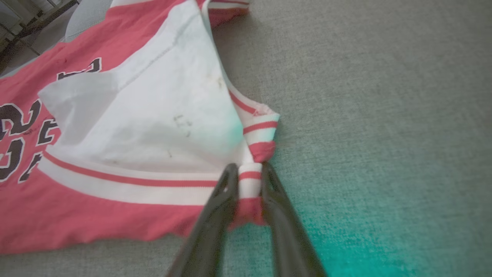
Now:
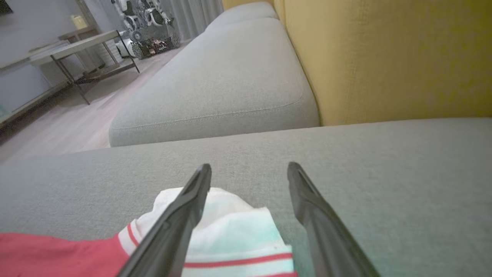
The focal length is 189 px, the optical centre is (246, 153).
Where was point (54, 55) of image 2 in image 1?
out of view
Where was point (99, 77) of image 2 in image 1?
[40, 24]
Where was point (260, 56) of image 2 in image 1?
out of view
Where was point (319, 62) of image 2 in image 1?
out of view
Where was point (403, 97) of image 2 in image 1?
out of view
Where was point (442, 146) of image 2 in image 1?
out of view
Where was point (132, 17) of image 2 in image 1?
out of view
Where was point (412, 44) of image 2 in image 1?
out of view
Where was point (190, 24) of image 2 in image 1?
out of view
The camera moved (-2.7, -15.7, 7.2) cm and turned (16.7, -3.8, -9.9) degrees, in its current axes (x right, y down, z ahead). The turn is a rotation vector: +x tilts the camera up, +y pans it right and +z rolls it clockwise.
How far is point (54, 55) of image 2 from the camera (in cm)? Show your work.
In image 1: out of view, so can't triangulate
Estimated depth ≈ 145.9 cm
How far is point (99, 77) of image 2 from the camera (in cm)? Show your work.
In image 1: (40, 24)
Lens distortion: too large to triangulate
Estimated depth ≈ 197.7 cm
